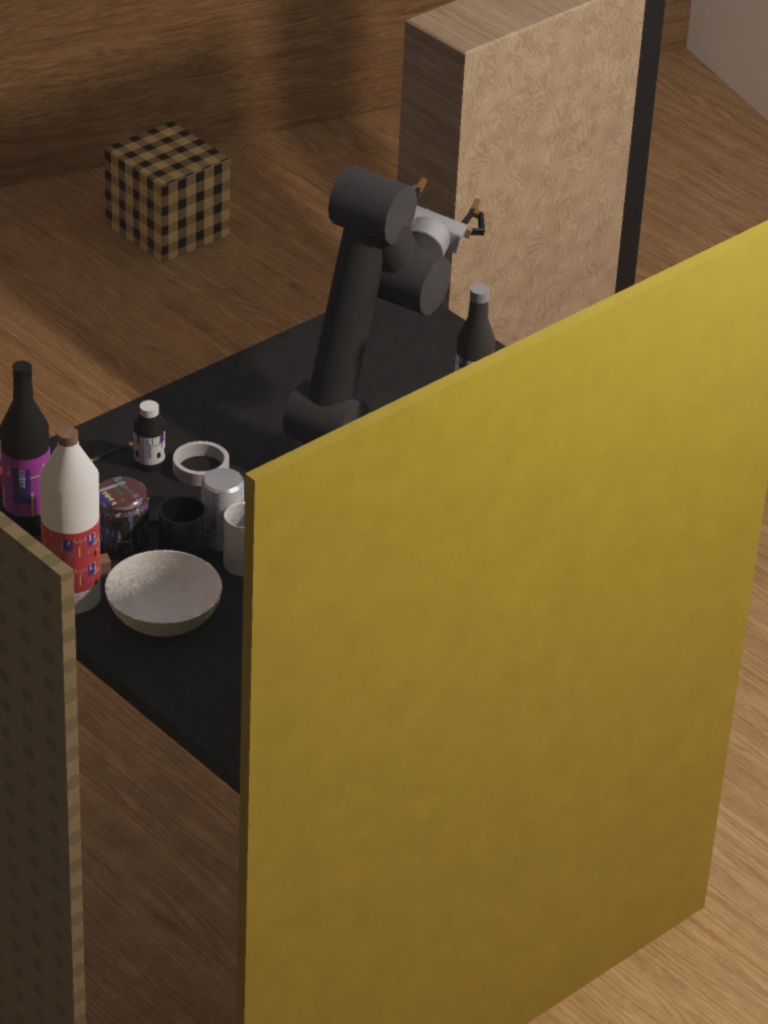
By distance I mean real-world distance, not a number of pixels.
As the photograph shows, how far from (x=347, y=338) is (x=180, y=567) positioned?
45.7 centimetres

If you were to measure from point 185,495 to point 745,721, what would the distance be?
1604mm

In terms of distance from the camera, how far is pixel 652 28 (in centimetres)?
585.9

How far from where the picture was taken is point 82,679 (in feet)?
19.289

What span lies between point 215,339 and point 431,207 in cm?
139.0

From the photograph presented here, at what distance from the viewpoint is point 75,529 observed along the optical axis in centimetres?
450.8

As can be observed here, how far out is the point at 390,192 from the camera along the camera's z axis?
4669mm

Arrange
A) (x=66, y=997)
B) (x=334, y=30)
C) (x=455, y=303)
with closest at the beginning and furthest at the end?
(x=66, y=997), (x=455, y=303), (x=334, y=30)

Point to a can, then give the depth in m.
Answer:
(218,500), 4.676 m

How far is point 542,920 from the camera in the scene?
506.6 centimetres

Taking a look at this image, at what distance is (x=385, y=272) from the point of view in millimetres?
4750

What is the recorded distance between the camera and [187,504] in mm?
4703

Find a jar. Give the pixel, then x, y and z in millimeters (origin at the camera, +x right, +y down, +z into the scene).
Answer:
(123, 516), at (-404, 7, 4672)

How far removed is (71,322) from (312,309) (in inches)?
21.84

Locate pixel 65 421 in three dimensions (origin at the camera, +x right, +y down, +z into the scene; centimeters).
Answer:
(-69.4, -19.7, 655.7)

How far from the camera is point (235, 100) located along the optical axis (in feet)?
24.513

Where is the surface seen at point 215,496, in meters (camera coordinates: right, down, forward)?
(-0.261, -0.024, 4.673)

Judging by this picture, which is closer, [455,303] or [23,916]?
[23,916]
